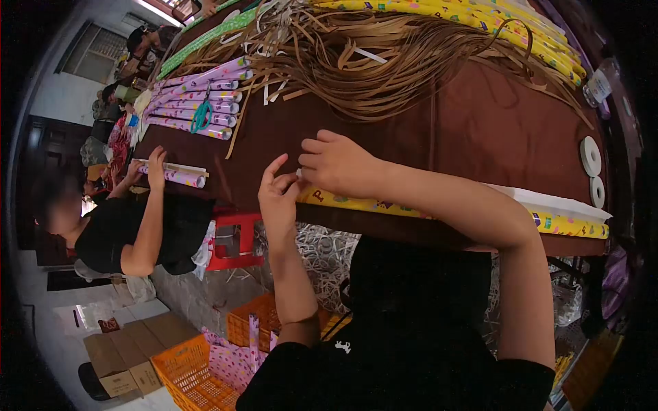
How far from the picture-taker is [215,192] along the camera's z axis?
0.447 metres

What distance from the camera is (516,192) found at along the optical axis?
223mm

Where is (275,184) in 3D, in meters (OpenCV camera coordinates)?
(-0.087, -0.035, 0.337)

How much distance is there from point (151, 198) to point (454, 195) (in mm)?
718

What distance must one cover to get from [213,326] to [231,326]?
909 millimetres

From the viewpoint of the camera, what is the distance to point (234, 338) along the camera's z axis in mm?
883

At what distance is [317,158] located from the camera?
26.3 centimetres

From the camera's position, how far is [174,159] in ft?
1.743

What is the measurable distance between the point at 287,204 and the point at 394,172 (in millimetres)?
156

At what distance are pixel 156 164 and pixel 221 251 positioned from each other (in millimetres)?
1130

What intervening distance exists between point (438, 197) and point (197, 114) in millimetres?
564

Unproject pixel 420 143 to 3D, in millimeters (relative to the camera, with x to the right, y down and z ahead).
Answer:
(145, -99, 302)

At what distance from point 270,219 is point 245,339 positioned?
0.958 m

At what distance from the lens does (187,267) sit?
0.927 m

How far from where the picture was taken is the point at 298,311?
13.56 inches

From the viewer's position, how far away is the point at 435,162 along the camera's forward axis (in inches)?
11.59

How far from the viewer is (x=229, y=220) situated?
1.012 meters

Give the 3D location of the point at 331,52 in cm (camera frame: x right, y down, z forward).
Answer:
(0.6, -31.5, 34.7)
